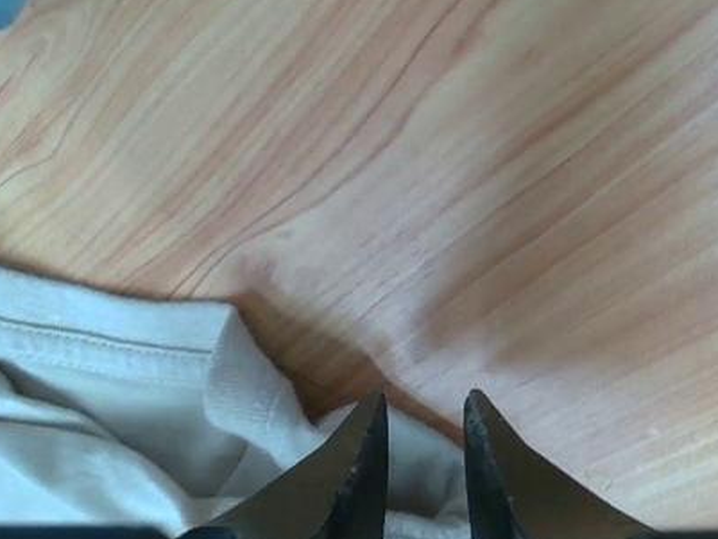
[request] Measured from the camera, is the point at (475, 226) farther than the point at (287, 341)?
[reply] no
[request] The point at (22, 228) — depth? Answer in a sentence.
[reply] The z-distance from the camera to the point at (22, 228) is 18.7 centimetres.
[request] Estimate depth: the point at (61, 283). Answer in a sentence.
[reply] Measured from the camera, the point at (61, 283) is 18.8 centimetres away.
[request] For this image, determine the depth of the point at (693, 486). Answer in a sentence.
[reply] The photo places the point at (693, 486) at a depth of 14.7 centimetres.
